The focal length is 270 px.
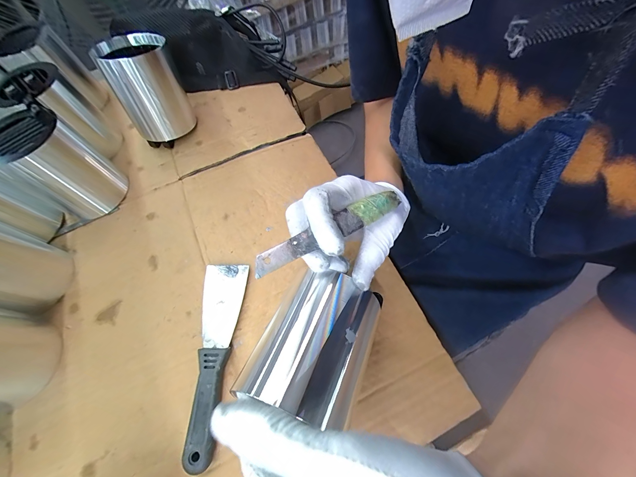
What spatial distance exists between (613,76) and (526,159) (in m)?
0.059

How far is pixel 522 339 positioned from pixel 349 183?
0.423m

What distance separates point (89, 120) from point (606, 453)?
62.6cm

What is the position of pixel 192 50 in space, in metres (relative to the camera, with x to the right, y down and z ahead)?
(-0.208, -0.311, 0.443)

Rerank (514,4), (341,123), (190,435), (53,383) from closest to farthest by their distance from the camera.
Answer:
1. (514,4)
2. (190,435)
3. (53,383)
4. (341,123)

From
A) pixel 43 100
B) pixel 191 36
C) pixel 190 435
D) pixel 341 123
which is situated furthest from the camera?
pixel 341 123

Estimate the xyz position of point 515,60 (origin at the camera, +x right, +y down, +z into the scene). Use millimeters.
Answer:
(144, -130, 195)

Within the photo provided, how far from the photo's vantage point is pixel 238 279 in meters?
0.311

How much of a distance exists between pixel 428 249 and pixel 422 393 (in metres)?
0.184

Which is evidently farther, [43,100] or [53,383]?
[43,100]

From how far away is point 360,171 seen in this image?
4.698ft

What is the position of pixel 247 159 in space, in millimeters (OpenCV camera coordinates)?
(-105, -119, 401)

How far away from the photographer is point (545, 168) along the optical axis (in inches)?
7.28

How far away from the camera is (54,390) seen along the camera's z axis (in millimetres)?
280

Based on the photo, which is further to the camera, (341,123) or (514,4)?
(341,123)

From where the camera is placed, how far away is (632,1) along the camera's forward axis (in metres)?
0.119

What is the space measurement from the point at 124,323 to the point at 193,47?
0.434 m

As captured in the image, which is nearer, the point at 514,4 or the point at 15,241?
the point at 514,4

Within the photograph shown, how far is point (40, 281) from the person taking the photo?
0.308 m

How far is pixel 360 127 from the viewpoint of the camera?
1.464 m

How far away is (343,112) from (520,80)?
4.903 ft

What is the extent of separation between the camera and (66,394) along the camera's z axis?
10.88 inches

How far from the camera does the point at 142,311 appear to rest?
1.011ft
